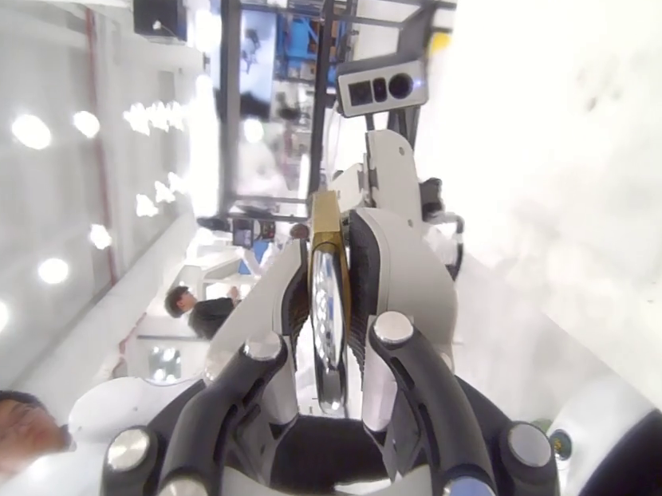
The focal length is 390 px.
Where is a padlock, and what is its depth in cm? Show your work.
Pixel: (325, 249)
Edges: (310, 300), (349, 299)
Size in pixels = √((349 − 310)² + (300 − 299)²) = 39 px
Actual size ≈ 1.1 cm
Depth = focal length × actual size / size in pixels = 390 × 1.1 / 39 = 11.0 cm
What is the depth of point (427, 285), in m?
0.111
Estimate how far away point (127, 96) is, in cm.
507.4
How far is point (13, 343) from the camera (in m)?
3.934
